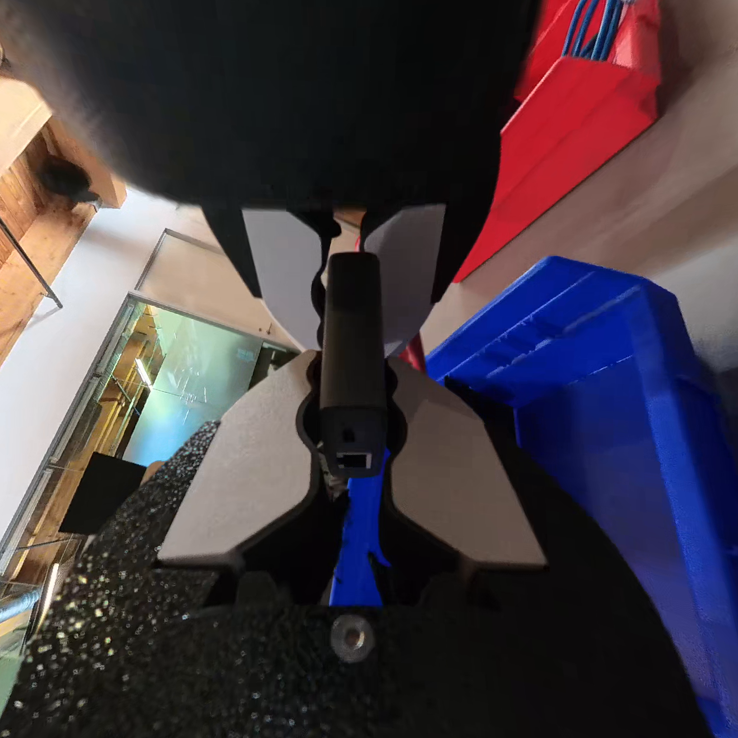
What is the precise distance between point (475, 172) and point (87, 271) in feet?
15.70

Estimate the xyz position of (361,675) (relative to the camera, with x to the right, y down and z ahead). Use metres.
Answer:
(-0.001, 0.039, 0.044)

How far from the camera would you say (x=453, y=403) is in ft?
0.34

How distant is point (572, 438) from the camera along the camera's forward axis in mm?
279

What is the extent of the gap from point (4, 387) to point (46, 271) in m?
1.21

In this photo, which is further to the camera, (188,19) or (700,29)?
(700,29)

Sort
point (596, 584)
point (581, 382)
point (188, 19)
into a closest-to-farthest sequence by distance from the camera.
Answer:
point (188, 19) < point (596, 584) < point (581, 382)

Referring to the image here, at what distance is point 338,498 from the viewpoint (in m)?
0.37

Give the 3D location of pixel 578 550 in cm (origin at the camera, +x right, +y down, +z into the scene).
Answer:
(3.7, 3.3, 6.6)

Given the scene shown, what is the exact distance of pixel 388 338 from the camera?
0.16 meters

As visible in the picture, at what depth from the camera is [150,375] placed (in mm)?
3753

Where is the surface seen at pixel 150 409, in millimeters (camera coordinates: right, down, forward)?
(-2239, 422, 3565)

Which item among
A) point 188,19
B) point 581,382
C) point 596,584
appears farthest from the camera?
point 581,382

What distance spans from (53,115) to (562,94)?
4627 mm

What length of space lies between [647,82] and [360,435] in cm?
35.4

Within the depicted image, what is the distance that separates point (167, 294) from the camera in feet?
13.18

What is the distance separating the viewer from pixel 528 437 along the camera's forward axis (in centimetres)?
31.7

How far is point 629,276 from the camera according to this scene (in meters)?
0.21

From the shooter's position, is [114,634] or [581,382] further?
[581,382]

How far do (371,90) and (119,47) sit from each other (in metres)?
0.03

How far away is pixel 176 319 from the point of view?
158.41 inches

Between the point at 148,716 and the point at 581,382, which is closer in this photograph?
the point at 148,716
